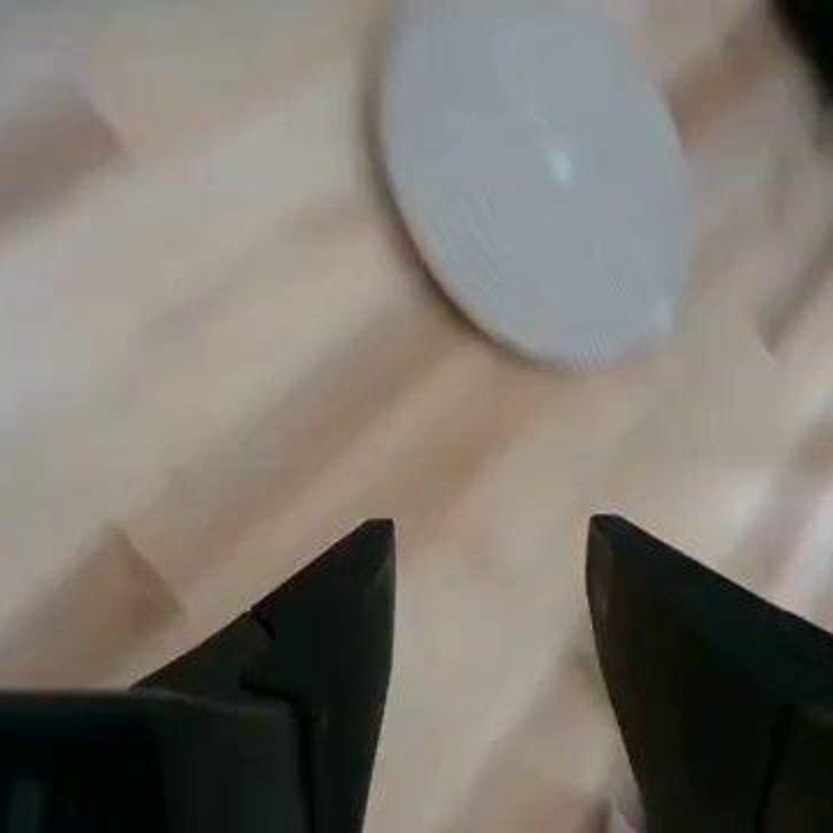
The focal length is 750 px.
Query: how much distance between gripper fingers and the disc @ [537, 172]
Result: Around 290 mm, I'd say.
